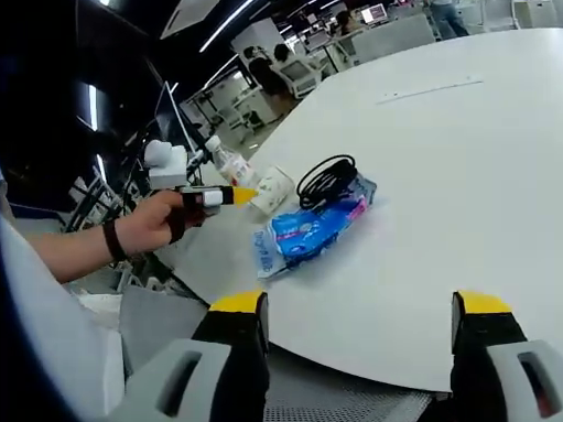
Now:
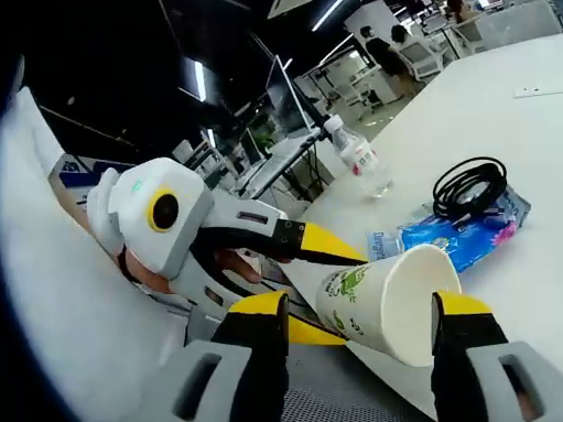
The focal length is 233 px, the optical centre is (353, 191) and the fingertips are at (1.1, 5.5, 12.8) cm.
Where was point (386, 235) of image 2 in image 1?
[263, 232]
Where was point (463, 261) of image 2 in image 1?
[323, 238]
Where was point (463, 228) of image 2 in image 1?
[322, 212]
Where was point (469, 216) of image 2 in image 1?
[325, 201]
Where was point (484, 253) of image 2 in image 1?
[341, 229]
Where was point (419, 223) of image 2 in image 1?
[286, 214]
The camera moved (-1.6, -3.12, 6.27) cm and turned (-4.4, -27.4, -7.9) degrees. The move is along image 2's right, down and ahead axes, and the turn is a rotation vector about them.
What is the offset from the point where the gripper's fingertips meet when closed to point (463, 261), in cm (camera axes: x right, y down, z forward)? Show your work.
In image 1: (323, 238)
Lens distortion: too large to triangulate
Estimated depth ≈ 20.0 cm
Right of the camera ≈ 10.6 cm
Down from the camera ≈ 6.8 cm
From the fingertips = (right, down, depth) - fingertips = (10.6, 6.8, 20.0) - (1.1, 5.5, 12.8) = (9.5, 1.3, 7.2) cm
Would closing now pinch that exact spot? no
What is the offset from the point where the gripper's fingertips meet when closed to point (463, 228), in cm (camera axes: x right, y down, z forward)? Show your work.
In image 1: (322, 212)
Lens distortion: too large to triangulate
Estimated depth ≈ 22.6 cm
Right of the camera ≈ 11.7 cm
Down from the camera ≈ 4.0 cm
From the fingertips = (right, down, depth) - fingertips = (11.7, 4.0, 22.6) - (1.1, 5.5, 12.8) = (10.6, -1.5, 9.8) cm
Would closing now pinch that exact spot? no
